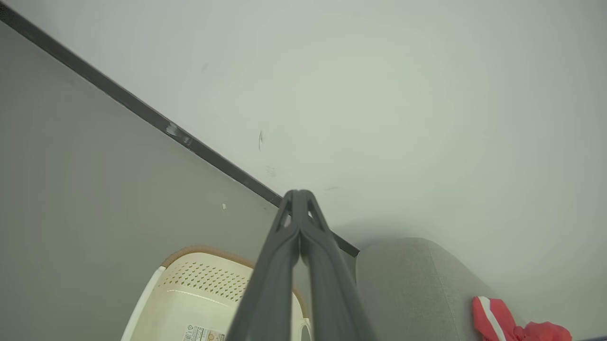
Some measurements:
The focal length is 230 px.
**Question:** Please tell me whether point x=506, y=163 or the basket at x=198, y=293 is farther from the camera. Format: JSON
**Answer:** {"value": "point x=506, y=163"}

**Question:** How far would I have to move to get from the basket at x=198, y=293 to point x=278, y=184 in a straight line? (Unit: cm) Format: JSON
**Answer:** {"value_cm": 34.8}

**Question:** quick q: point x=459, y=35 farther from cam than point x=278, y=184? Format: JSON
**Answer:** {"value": false}

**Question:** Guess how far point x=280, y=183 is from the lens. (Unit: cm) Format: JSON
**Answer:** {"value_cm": 69.2}

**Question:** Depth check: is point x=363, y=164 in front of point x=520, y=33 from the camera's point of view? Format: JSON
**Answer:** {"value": false}

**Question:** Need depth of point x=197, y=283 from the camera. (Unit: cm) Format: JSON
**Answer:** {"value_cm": 41.0}

